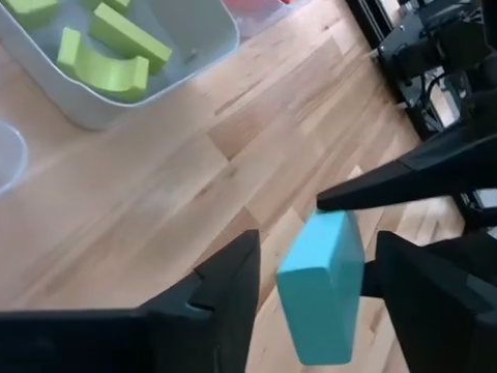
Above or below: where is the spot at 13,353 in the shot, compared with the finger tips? below
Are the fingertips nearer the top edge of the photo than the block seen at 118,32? no
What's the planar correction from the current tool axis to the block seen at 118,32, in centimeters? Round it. left by 15 centimeters; up by 8 centimeters
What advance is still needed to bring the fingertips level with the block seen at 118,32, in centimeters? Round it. 19 centimeters
